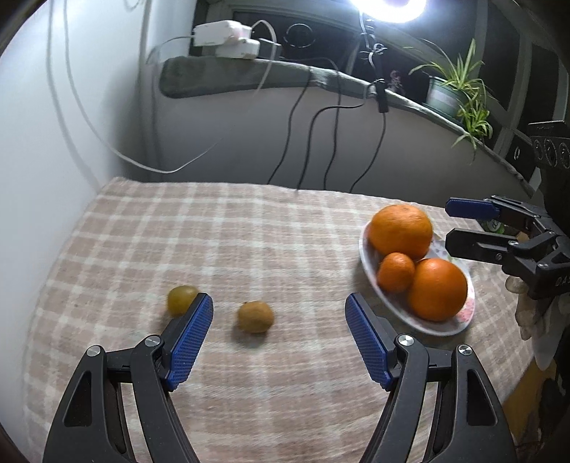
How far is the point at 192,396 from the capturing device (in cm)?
11.8

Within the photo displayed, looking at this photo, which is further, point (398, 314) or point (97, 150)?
point (97, 150)

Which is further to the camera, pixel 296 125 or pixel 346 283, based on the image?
pixel 296 125

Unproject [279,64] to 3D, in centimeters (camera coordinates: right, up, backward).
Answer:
(-0.8, 31.0, -32.8)

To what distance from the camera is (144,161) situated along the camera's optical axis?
0.416m

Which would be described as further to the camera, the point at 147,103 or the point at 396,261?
the point at 147,103

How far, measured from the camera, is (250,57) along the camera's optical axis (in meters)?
0.305

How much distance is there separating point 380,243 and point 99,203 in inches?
14.67

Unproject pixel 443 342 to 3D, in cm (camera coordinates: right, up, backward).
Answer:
(17.6, -12.0, -17.5)

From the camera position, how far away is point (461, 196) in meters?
0.568

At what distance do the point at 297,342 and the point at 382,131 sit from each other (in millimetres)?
459

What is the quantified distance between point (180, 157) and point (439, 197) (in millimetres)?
718

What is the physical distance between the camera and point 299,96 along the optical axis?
0.368 meters

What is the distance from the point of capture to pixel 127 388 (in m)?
0.104

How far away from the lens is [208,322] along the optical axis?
107 millimetres

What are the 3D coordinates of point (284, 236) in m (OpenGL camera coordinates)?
(0.000, -0.005, -0.264)

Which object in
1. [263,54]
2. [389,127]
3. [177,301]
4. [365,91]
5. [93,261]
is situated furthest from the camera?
[389,127]

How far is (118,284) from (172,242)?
0.079m

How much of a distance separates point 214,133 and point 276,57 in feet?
0.668

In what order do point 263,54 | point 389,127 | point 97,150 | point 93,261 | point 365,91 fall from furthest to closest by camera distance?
point 389,127
point 365,91
point 263,54
point 97,150
point 93,261

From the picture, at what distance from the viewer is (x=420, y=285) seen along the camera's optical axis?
17.7 centimetres

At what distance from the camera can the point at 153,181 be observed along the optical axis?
17.81 inches

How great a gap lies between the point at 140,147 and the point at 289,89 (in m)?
0.333
